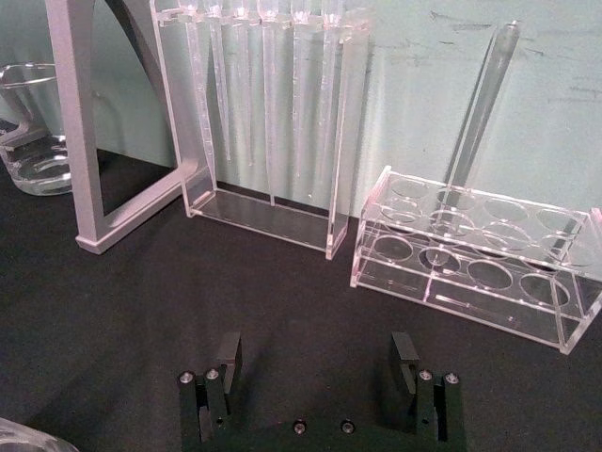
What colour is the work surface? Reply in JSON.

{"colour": "black"}

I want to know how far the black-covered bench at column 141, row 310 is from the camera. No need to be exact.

27cm.

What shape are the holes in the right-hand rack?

The holes are round.

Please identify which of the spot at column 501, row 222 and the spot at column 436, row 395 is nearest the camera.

The spot at column 436, row 395.

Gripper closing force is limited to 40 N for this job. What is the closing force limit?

40 N

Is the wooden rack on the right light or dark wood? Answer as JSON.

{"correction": "The rack on the right is clear plastic, not wood."}

